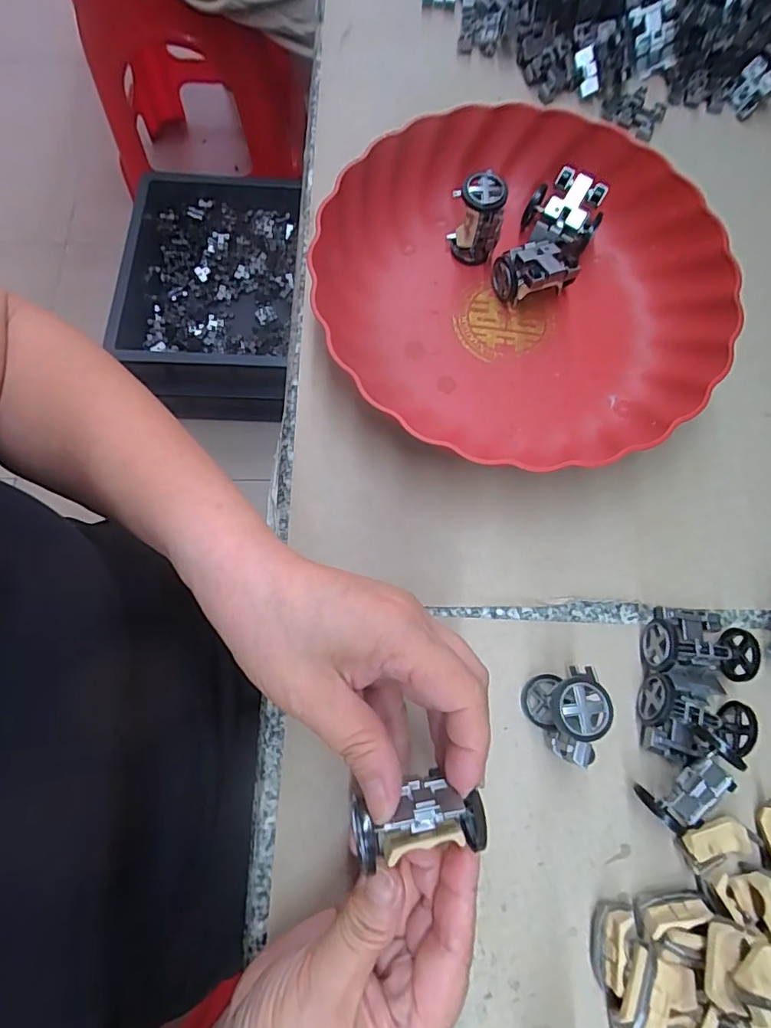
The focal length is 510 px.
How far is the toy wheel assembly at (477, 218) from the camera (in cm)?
33.3
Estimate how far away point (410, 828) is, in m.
0.181
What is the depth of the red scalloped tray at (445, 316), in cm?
32.3
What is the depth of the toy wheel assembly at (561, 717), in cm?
25.3
